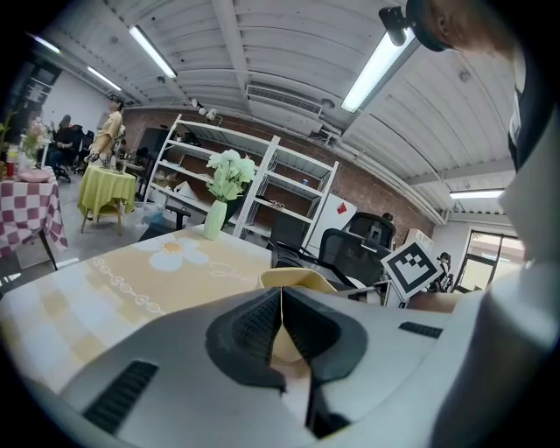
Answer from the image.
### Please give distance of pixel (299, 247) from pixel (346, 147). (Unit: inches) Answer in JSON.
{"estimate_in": 76.1}

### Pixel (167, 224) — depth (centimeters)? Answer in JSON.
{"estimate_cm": 162.0}

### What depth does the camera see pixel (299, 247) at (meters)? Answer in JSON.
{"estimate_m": 1.656}

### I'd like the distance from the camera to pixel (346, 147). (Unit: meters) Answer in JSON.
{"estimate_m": 2.018}

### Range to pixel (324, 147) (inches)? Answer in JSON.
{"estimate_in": 92.1}

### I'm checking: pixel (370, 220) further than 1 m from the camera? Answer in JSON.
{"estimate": false}

